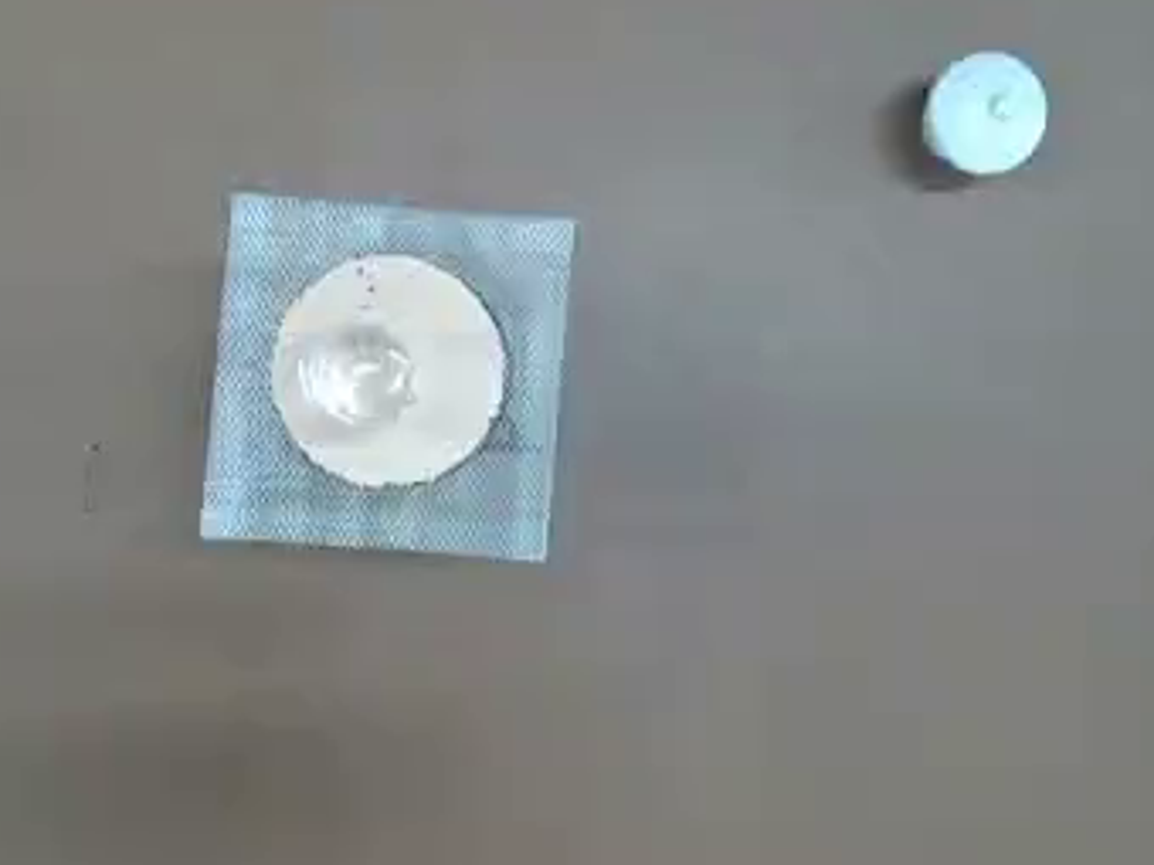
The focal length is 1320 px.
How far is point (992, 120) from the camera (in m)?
0.561
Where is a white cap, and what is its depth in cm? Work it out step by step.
Pixel: (989, 100)
Endpoints: (924, 113), (1047, 113)
Span in the image = 1047 - 924 = 123 px
Physical span: about 5.2 cm
Depth = focal length * physical span / span in the image = 1320 * 5.2 / 123 = 55.8 cm
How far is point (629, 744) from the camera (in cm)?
60.6
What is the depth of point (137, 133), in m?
0.601
